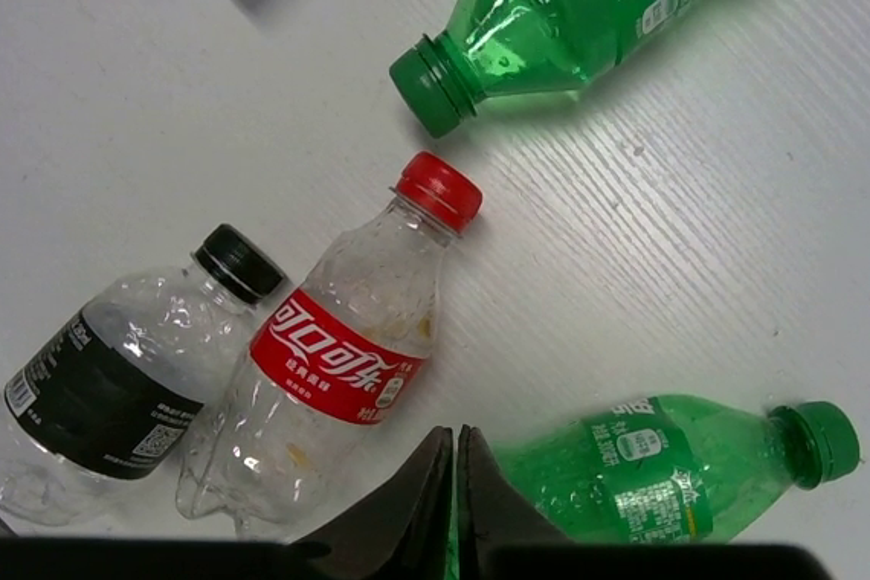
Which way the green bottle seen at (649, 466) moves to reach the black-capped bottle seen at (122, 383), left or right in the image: left.
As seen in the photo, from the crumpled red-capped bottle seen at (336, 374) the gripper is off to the right.
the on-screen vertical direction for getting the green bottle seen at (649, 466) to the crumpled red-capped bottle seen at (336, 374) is up
